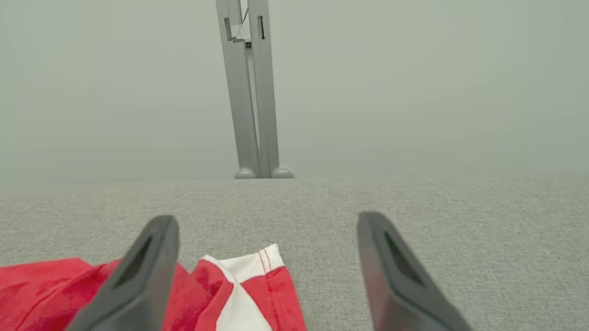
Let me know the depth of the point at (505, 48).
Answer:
27.1 in
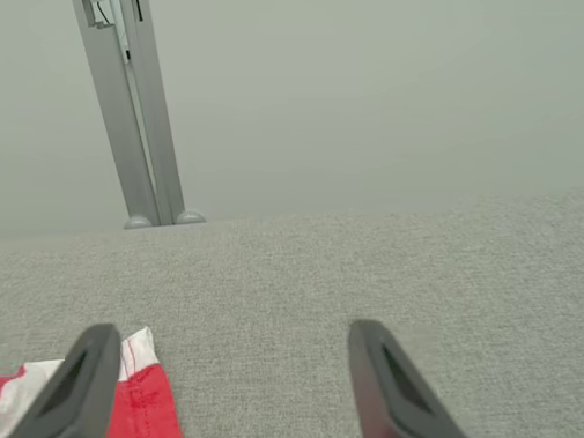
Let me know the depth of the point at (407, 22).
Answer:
24.8 in
